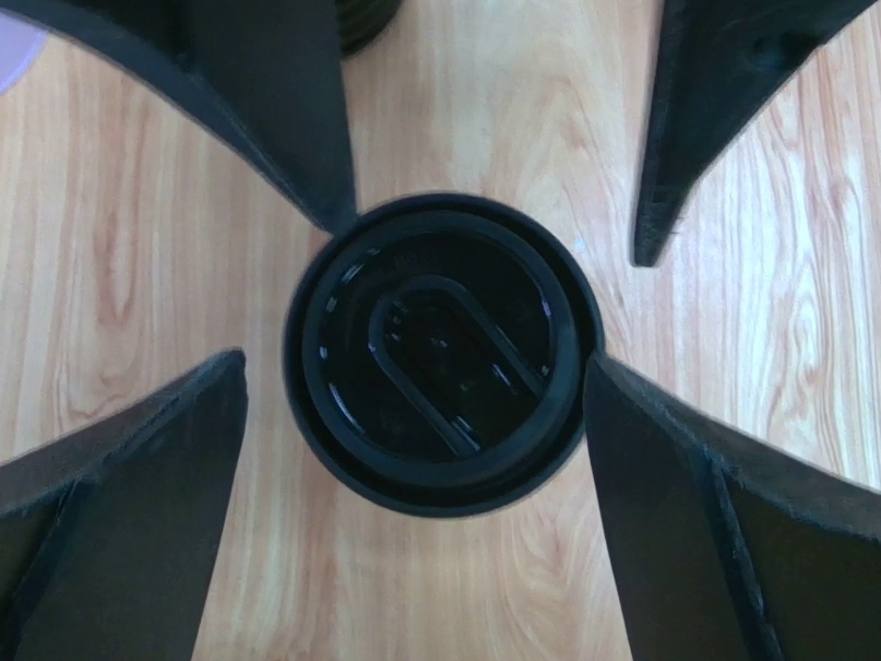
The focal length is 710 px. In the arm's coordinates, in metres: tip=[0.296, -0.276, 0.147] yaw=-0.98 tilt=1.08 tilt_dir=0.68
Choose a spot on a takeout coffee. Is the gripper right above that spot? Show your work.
Takeout coffee: pixel (441, 352)
Going straight down, the gripper lands at: (433, 373)
Gap right in the image ≈ 0.002 m
Gap up in the image ≈ 0.006 m
Image right, in the arm's axes = (cos(yaw), sin(yaw)) = (cos(-0.98), sin(-0.98)) = (0.557, -0.830)
Image up, in the arm's axes = (-sin(yaw), cos(yaw)) = (0.830, 0.557)
Move = gap right · image right + gap up · image up = 0.002 · (0.557, -0.830) + 0.006 · (0.830, 0.557) = (0.006, 0.002) m
Goal = tip + move = (0.296, -0.276) + (0.006, 0.002) = (0.302, -0.274) m
Distance to move = √(0.006² + 0.002²) = 0.006 m
Lined up (within 0.02 m)? 0.006 < 0.02, so yes
